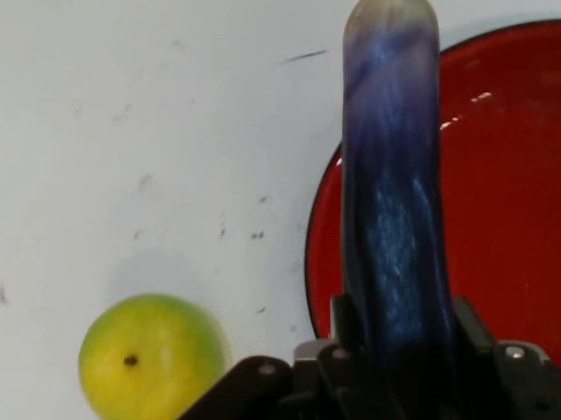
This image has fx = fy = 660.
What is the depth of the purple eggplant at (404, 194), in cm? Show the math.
Physical span ≈ 2.3 cm
Endpoints: (343, 199), (439, 192)
Apparent span = √((439 − 343)² + (199 − 192)²) = 96 px
Depth = focal length × physical span ÷ apparent span = 660 × 2.3 ÷ 96 = 15.8 cm
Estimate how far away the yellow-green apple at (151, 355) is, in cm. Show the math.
Physical span ≈ 8.1 cm
Endpoints: (93, 409), (201, 309)
Apparent span = √((201 − 93)² + (409 − 309)²) = 147 px
Depth = focal length × physical span ÷ apparent span = 660 × 8.1 ÷ 147 = 36.4 cm
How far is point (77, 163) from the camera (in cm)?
49.7
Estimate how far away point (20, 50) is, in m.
0.547
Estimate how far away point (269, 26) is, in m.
0.453
